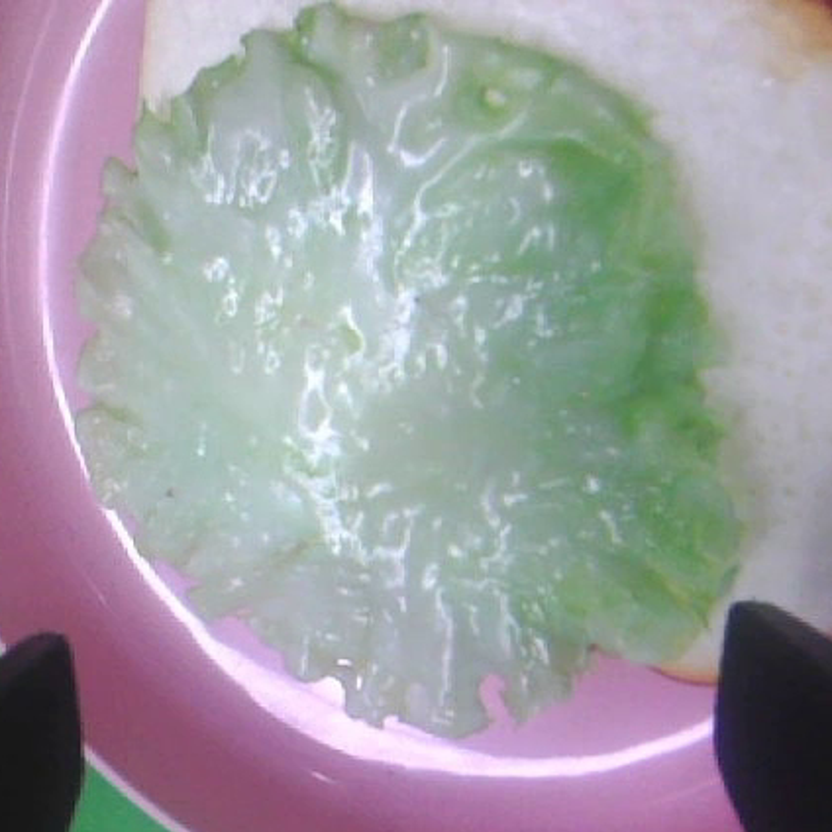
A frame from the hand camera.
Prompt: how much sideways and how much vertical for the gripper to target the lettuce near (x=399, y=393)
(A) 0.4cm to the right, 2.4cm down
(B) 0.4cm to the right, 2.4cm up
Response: (B) 0.4cm to the right, 2.4cm up

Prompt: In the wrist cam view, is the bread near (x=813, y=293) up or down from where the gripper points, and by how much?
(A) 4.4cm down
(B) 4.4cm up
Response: (B) 4.4cm up

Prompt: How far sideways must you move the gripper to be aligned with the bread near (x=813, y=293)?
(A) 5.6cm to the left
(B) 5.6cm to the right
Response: (B) 5.6cm to the right

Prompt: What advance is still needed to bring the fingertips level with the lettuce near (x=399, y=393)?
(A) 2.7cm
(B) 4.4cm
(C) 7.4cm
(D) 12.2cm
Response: (B) 4.4cm

